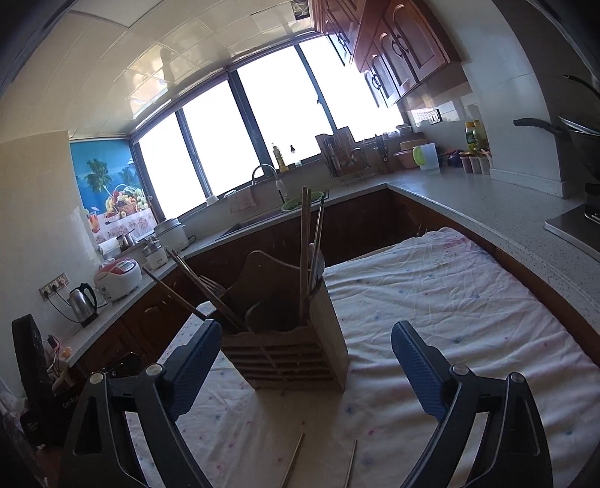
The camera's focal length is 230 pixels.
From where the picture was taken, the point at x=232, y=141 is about 73.4 inches away.
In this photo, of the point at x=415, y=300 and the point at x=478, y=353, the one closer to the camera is the point at x=478, y=353.
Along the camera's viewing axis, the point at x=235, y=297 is 12.0 inches out.
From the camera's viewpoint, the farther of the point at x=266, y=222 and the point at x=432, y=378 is the point at x=266, y=222.
